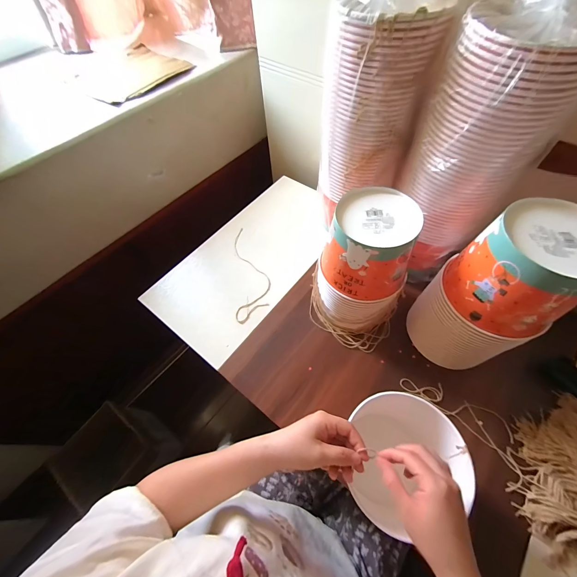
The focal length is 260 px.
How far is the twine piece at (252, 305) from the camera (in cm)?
67.0
